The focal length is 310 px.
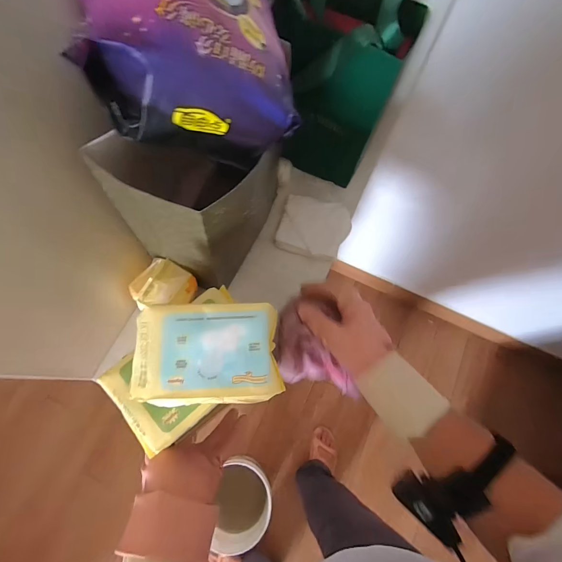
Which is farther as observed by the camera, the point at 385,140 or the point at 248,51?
the point at 385,140

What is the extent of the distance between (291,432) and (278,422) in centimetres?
5.3

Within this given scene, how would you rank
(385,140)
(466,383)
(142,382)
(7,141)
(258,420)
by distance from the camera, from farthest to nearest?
1. (466,383)
2. (258,420)
3. (385,140)
4. (7,141)
5. (142,382)

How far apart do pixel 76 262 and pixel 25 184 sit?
98 millimetres

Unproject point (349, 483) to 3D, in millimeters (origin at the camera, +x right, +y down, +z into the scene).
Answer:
(224, 657, 1022)

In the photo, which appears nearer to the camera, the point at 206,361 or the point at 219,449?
the point at 206,361

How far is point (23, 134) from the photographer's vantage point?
32.9 cm

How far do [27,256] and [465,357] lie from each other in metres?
1.314

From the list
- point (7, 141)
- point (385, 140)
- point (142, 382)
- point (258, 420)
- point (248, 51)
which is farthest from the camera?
point (258, 420)

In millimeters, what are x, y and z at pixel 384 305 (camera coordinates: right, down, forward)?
(408, 97, 1232)

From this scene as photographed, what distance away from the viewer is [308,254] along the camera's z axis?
51.0 centimetres

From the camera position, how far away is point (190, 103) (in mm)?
218

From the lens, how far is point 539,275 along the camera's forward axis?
1116 mm

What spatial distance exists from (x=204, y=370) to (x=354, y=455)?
1009mm

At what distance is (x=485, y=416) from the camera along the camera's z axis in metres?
1.192

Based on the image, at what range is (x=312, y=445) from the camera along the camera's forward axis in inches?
40.78

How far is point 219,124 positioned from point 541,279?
132.2 centimetres

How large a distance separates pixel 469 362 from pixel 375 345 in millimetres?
1052

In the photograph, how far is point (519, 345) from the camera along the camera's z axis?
1035 mm

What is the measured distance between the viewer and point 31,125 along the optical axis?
335mm

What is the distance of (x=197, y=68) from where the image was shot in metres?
0.208

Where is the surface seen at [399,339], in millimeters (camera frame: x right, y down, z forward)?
(464, 228, 1226)

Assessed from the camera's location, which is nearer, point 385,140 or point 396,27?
point 396,27
